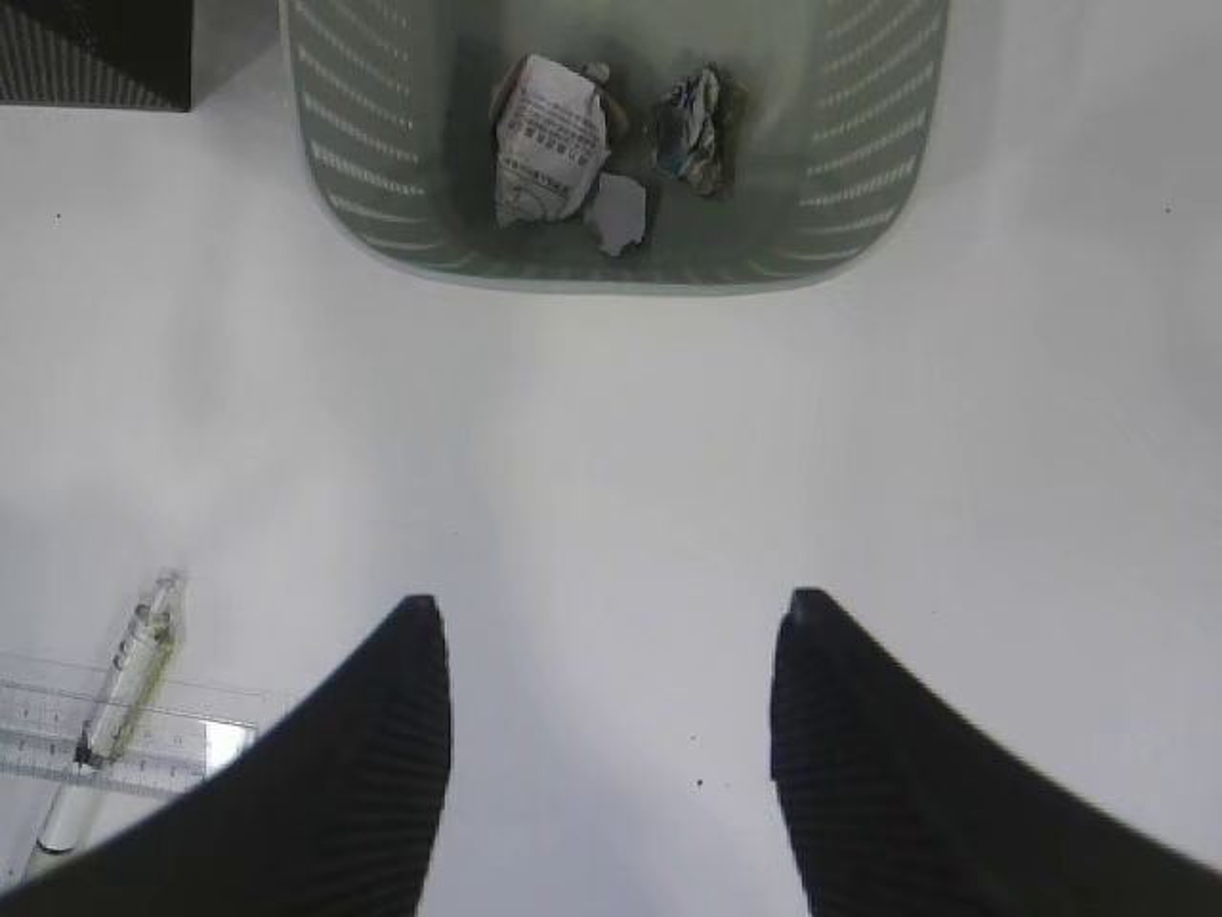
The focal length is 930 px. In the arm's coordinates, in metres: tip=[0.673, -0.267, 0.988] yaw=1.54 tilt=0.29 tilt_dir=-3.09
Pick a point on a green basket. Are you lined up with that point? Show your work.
Green basket: at (396, 77)
Where the gripper would land: (609, 421)
Error right in the picture ≈ -0.064 m
Error up in the picture ≈ 0.108 m
Picture right, in the arm's axes = (cos(yaw), sin(yaw)) = (cos(1.54), sin(1.54)) = (0.031, 1.000)
Picture up, in the arm's axes = (-sin(yaw), cos(yaw)) = (-1.000, 0.031)
Move = error right × picture right + error up × picture up = -0.064 × (0.031, 1.000) + 0.108 × (-1.000, 0.031) = (-0.110, -0.061) m
New position = tip + move = (0.673, -0.267) + (-0.110, -0.061) = (0.563, -0.328) m
Distance to move = √((-0.110)² + (-0.061)²) = 0.126 m
Lined up (within 0.02 m)? 0.126 ≥ 0.02, so no
